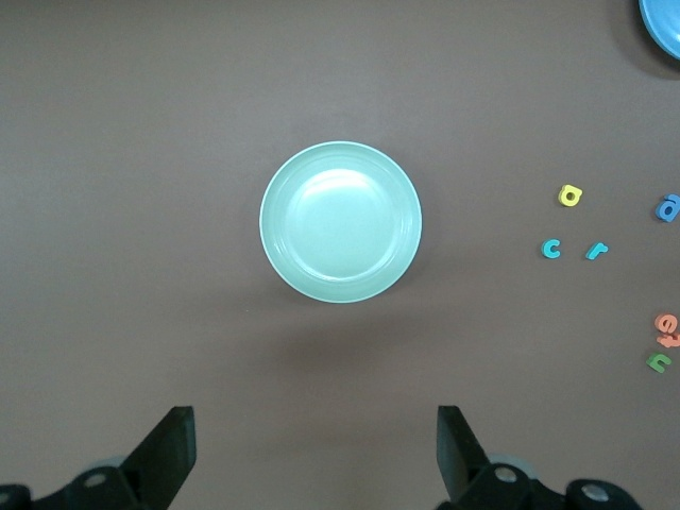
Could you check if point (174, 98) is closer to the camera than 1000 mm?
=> Yes
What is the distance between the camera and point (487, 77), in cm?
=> ~50.4 cm
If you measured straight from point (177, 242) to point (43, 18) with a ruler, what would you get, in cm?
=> ~30.0 cm
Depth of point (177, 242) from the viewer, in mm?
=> ~523 mm
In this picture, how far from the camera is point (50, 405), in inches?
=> ~21.7 in
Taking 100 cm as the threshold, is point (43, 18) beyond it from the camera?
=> No
